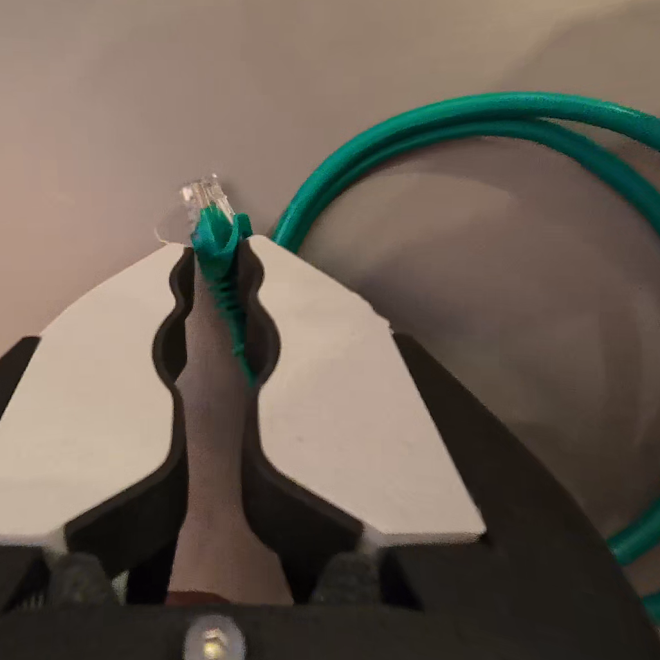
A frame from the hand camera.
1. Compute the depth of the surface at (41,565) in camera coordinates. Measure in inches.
Looks like 2.3 inches.
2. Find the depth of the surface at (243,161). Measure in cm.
Approximately 14.6 centimeters.
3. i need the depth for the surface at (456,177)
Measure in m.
Close to 0.153 meters.
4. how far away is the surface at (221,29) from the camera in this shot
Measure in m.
It's 0.141 meters away.
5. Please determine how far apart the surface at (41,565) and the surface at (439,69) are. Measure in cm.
Roughly 14.9 centimeters in a straight line.
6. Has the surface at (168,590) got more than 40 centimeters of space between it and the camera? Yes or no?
no
